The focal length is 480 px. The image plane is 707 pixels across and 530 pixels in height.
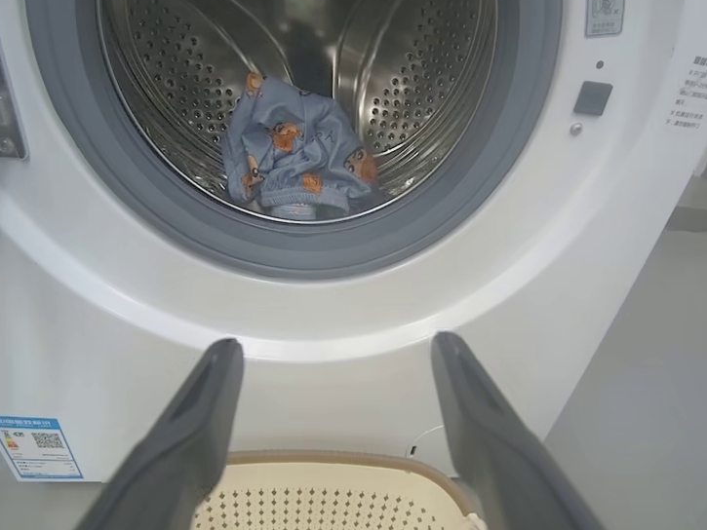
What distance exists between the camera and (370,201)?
1.480ft

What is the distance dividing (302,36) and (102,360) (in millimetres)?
450

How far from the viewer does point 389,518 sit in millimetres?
456

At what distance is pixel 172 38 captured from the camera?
0.572 m

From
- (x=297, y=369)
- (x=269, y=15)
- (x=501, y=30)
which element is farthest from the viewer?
(x=269, y=15)

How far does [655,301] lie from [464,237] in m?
0.764

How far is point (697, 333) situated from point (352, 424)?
0.759 metres

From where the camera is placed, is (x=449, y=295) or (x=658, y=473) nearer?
(x=449, y=295)

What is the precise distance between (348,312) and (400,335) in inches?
1.98

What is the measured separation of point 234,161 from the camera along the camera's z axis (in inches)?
18.04

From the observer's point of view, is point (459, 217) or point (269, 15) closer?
point (459, 217)

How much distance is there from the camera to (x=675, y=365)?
0.793m

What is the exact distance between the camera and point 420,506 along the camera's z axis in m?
0.437

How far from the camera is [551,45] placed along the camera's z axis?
0.983 ft

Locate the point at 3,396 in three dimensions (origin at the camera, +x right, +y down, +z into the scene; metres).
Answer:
(-0.308, 0.116, 0.407)

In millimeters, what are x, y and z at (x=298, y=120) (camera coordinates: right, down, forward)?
(-51, -136, 446)

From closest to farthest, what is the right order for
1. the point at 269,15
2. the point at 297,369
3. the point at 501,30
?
the point at 501,30 → the point at 297,369 → the point at 269,15

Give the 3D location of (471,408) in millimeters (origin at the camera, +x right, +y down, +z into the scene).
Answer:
(19, 23, 77)

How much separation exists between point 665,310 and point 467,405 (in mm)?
1031

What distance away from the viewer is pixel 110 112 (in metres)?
0.315

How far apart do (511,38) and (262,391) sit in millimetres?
344

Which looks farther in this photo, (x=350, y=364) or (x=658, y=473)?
(x=658, y=473)

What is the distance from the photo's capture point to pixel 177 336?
15.36 inches
